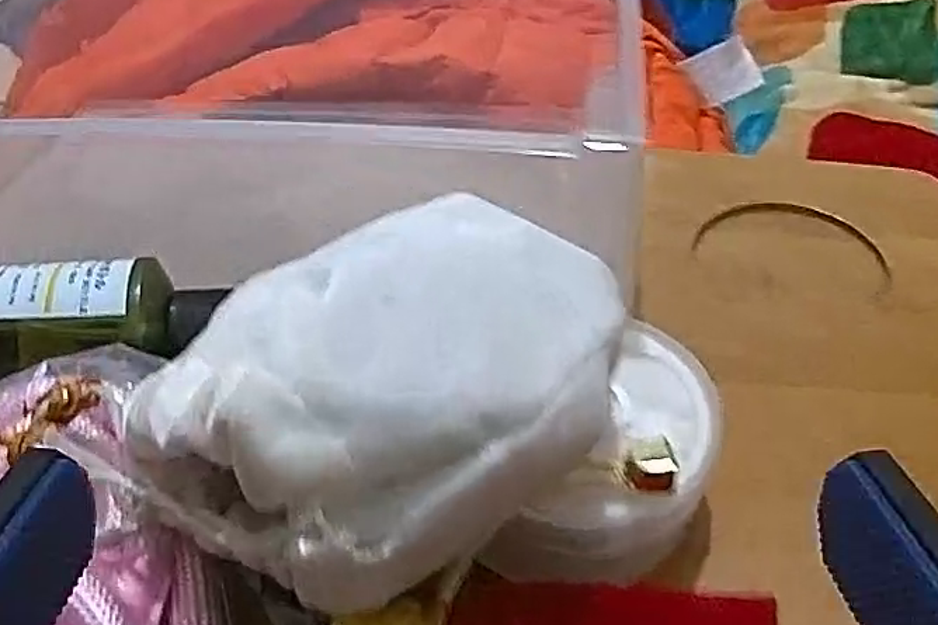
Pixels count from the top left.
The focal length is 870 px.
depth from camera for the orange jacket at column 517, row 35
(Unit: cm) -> 34.3 cm
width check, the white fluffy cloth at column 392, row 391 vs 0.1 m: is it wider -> Nope
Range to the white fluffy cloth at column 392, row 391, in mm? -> 137 mm
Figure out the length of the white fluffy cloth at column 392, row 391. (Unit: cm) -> 9.4 cm
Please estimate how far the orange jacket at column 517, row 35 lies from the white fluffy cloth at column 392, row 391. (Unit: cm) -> 23.2 cm
